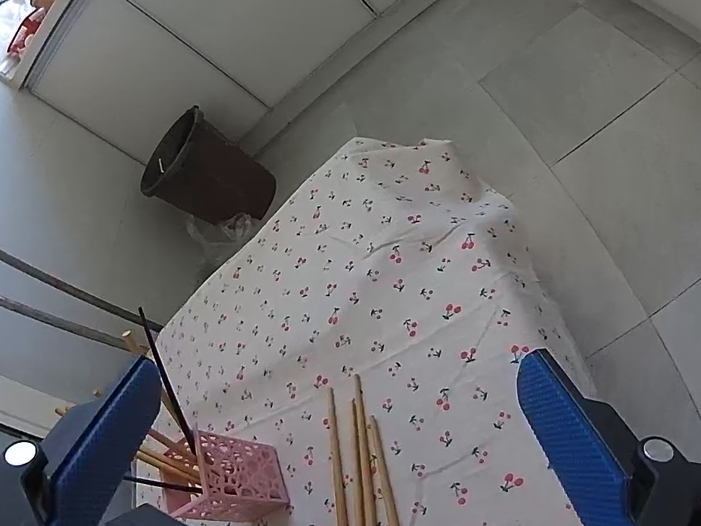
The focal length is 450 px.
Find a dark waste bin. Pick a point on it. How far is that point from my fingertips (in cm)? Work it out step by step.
Where the fingertips would meet: at (343, 358), depth ≈ 12.9 cm
Dark waste bin: at (197, 170), depth ≈ 101.9 cm
Forward = object depth − fingertip depth = 101.9 − 12.9 = 89.0 cm
Right of the fingertips ≈ -34.1 cm
Down from the fingertips ≈ -19.1 cm
Distance = √(forward² + right² + down²) = √(89.0² + (-34.1)² + (-19.1)²) = 97.2 cm
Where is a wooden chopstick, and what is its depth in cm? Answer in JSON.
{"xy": [374, 431], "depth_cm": 35.6}
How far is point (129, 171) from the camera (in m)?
1.211
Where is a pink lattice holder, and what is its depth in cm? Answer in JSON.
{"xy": [241, 477], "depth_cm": 36.6}
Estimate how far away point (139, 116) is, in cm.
116.3
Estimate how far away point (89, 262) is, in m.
0.939
